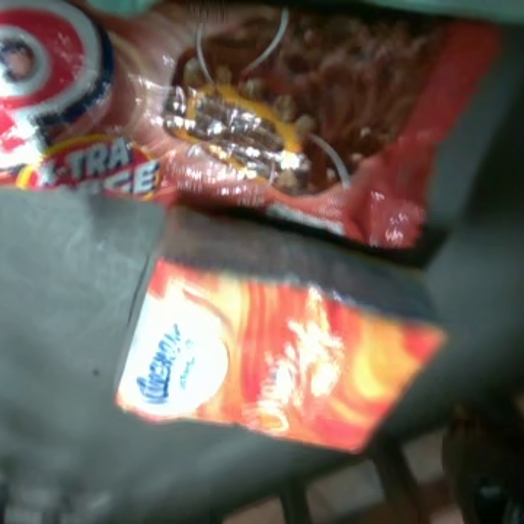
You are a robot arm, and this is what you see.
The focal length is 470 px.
Width of the wrapper at [288, 335] please. Use millimetres. No need to be exact. Digits only.

68

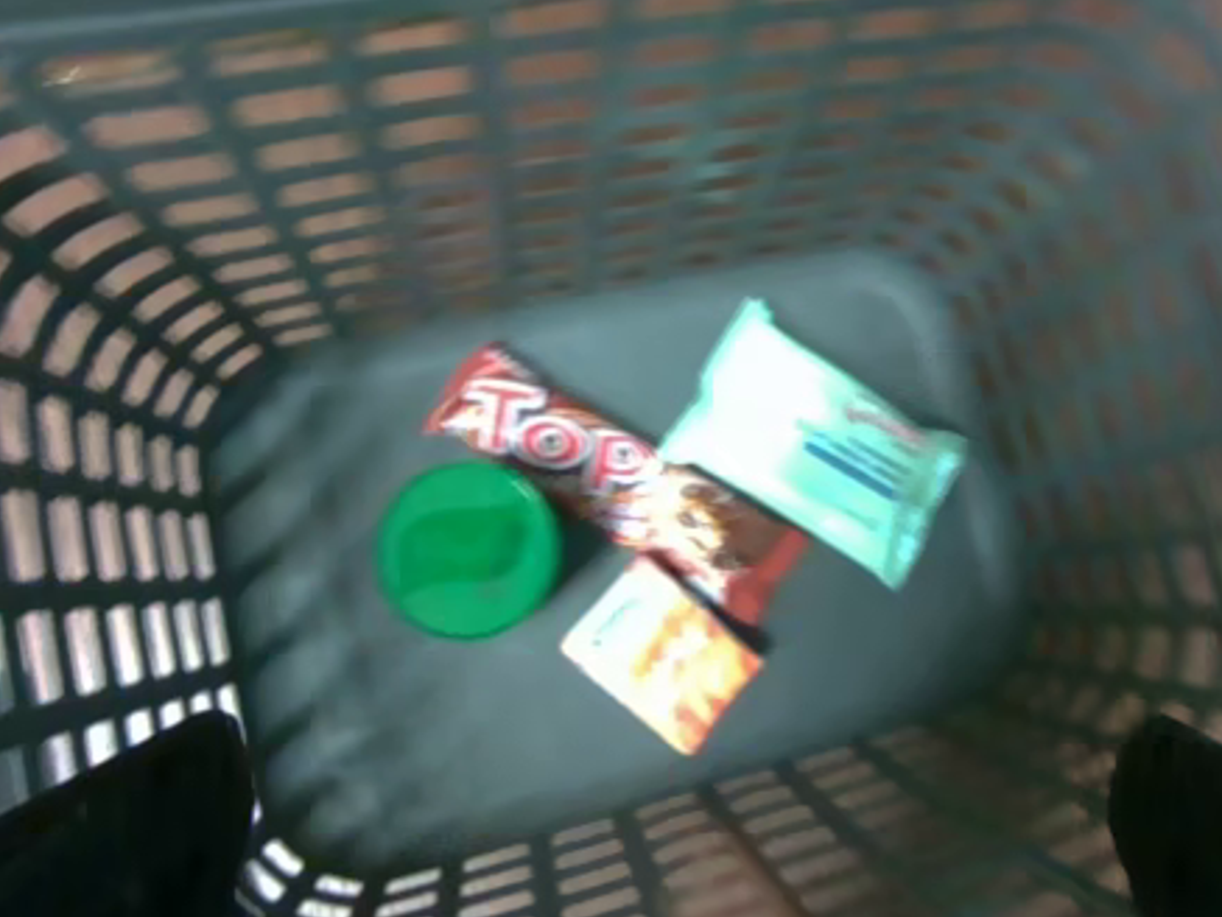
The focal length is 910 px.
Width of the green lid please. Use millimetres. No need to be exact. Digits only.

64

